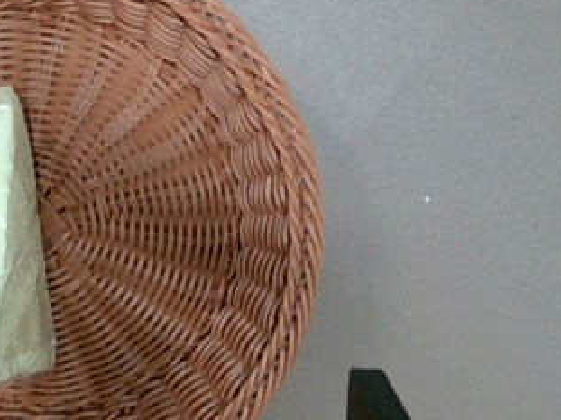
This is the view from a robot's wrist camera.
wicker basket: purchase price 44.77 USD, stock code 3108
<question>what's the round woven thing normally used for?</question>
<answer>holding or carrying items</answer>
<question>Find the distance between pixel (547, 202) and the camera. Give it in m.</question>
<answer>0.397 m</answer>
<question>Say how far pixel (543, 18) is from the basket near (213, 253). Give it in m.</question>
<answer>0.212 m</answer>
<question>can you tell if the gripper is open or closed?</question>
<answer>No, only a dark piece that may be a gripper finger shows at the bottom edge, so I can't tell.</answer>
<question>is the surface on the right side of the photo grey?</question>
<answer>Yes, the surface on the right is grey.</answer>
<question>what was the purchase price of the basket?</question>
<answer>The basket's purchase price was 44.77 USD.</answer>
